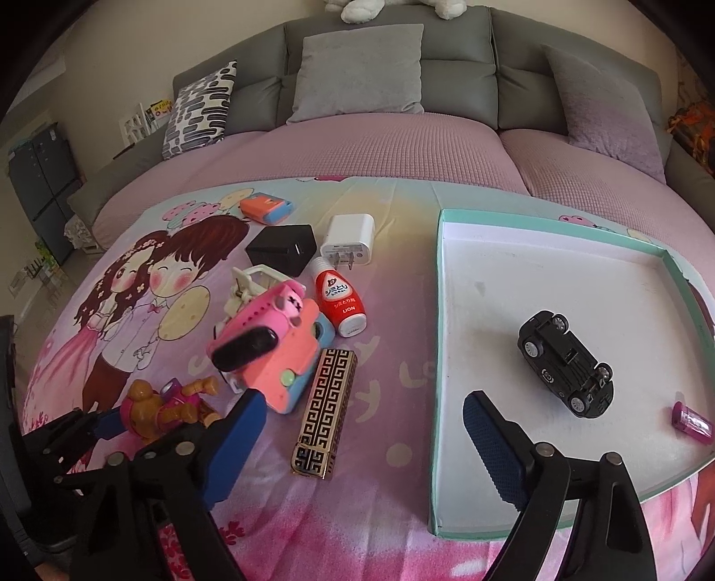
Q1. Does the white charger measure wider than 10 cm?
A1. Nope.

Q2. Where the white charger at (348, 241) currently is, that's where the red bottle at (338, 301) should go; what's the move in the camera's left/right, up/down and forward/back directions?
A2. Right 0.5 cm; up 5.1 cm; forward 3.2 cm.

